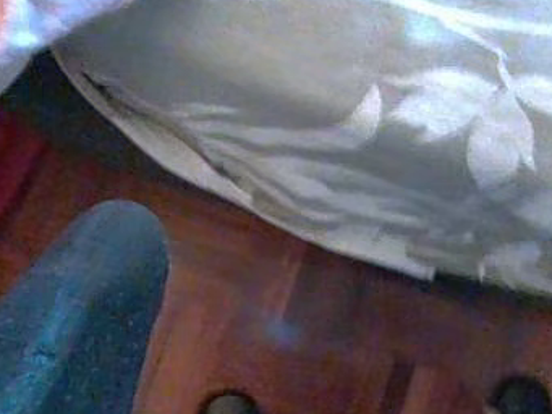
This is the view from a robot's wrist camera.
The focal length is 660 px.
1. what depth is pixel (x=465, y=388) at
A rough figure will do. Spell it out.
Sixty-six centimetres.
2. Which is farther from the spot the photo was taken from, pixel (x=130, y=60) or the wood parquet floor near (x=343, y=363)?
The wood parquet floor near (x=343, y=363).
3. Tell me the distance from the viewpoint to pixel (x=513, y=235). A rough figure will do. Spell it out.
Thirty-six centimetres.
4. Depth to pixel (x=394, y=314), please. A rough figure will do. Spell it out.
Sixty-six centimetres.
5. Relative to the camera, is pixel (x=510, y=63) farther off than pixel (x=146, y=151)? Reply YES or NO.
NO.
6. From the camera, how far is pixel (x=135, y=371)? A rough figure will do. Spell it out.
Nine centimetres.
